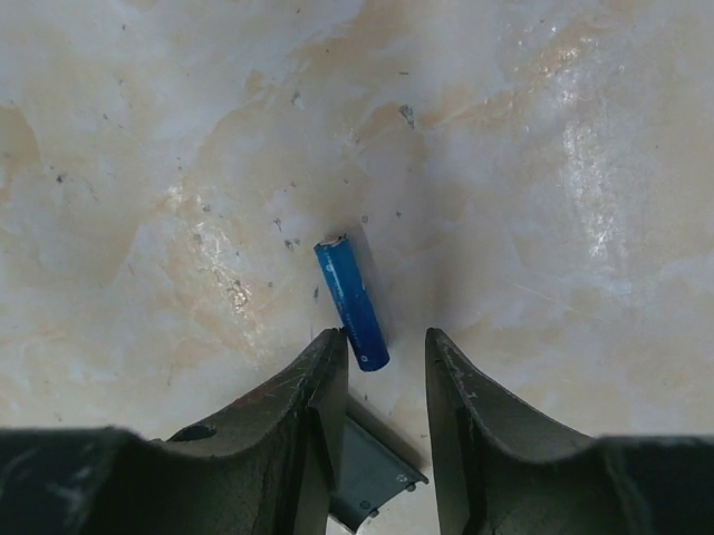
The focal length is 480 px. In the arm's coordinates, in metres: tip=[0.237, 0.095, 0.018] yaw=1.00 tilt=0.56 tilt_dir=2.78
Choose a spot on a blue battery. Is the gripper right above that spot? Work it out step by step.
Blue battery: pixel (335, 251)
Spot straight below the gripper: (383, 336)
Error right in the image: about -0.013 m
Error up in the image: about 0.027 m
Image right, in the arm's axes = (cos(yaw), sin(yaw)) = (cos(1.00), sin(1.00)) = (0.540, 0.841)
Image up, in the arm's axes = (-sin(yaw), cos(yaw)) = (-0.841, 0.540)
Move = error right * image right + error up * image up = -0.013 * (0.540, 0.841) + 0.027 * (-0.841, 0.540) = (-0.030, 0.004) m
Goal = tip + move = (0.237, 0.095) + (-0.030, 0.004) = (0.207, 0.099) m
Length of the move = sqrt((-0.030)^2 + 0.004^2) = 0.030 m
Lined up (within 0.02 m)? 0.030 >= 0.02, so no
